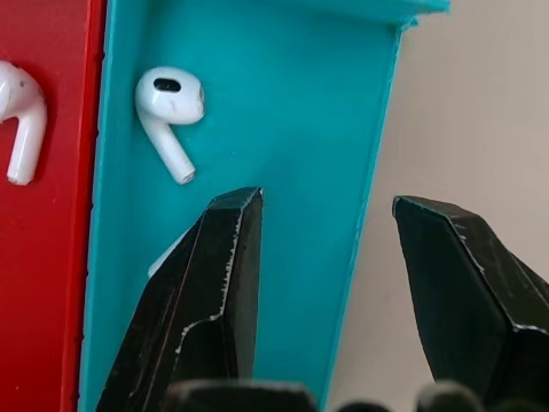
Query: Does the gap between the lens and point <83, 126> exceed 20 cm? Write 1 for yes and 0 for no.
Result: 0
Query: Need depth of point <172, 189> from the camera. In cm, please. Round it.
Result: Approximately 13 cm.
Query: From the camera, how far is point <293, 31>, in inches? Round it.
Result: Approximately 5 in.
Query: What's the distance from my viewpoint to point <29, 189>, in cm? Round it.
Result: Approximately 13 cm.
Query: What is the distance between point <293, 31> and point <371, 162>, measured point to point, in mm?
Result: Approximately 43 mm.
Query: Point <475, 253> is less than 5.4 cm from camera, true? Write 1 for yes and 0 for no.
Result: 0
